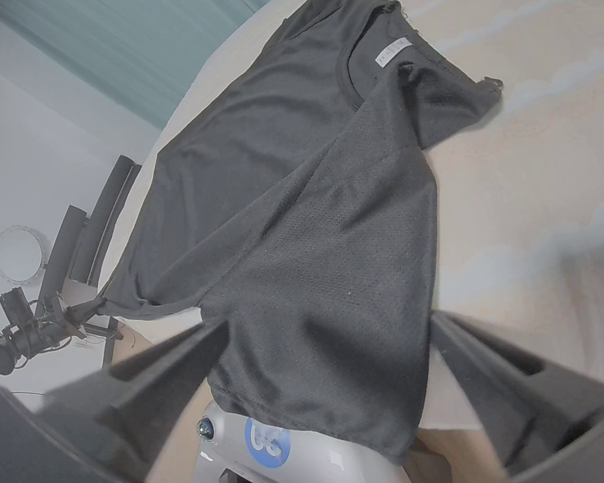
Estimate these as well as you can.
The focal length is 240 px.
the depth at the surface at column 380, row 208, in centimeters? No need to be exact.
11 cm
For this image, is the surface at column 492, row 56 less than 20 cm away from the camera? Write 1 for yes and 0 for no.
1
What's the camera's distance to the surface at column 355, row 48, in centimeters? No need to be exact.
17 cm
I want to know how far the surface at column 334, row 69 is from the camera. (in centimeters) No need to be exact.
18 cm
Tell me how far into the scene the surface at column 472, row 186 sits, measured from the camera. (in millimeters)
91 mm
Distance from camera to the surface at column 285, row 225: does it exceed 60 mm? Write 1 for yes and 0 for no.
1
